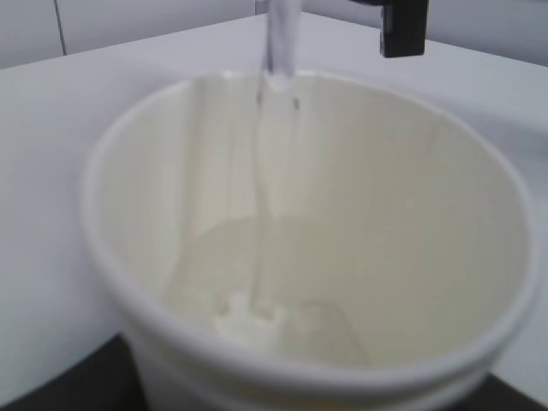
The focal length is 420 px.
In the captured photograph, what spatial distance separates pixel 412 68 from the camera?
458 mm

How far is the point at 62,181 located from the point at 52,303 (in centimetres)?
8.3

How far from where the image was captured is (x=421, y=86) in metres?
0.406

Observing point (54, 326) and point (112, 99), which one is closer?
point (54, 326)

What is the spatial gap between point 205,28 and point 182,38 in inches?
2.43

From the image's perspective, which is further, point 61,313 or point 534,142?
point 534,142

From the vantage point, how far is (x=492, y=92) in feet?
1.356

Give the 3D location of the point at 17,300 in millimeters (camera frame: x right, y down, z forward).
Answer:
(-88, 38, 146)

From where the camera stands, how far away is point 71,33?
39.4 centimetres

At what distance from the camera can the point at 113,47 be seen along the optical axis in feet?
1.360

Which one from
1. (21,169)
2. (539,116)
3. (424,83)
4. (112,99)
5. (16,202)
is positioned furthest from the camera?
(424,83)

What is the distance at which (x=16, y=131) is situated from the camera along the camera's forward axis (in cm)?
25.0

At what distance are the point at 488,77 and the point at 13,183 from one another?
45.4 cm

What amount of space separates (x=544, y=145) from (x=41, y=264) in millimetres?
329

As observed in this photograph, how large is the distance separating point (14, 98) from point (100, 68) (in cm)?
8.7

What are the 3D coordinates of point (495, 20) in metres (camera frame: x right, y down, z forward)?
(0.289, -0.223, 0.554)

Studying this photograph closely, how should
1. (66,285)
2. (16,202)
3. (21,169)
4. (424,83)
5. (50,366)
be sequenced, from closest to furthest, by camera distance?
(50,366) → (66,285) → (16,202) → (21,169) → (424,83)

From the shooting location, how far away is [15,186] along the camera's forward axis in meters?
0.204

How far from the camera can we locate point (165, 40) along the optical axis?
45.3 cm

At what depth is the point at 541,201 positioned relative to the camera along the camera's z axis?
24.0 centimetres

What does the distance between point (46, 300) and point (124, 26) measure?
1.206 feet

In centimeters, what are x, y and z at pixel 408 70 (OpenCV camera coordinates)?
(14.4, -12.9, 45.3)
